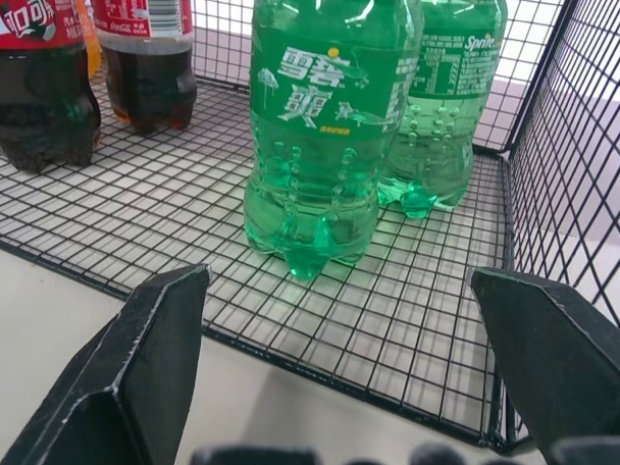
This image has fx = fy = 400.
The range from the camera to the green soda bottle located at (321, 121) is 0.146 m.
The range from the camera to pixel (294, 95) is 0.142 m.
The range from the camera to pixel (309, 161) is 0.160 m.
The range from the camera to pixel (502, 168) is 0.310 m.
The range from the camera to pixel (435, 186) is 0.230 m.
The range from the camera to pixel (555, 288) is 0.077 m.
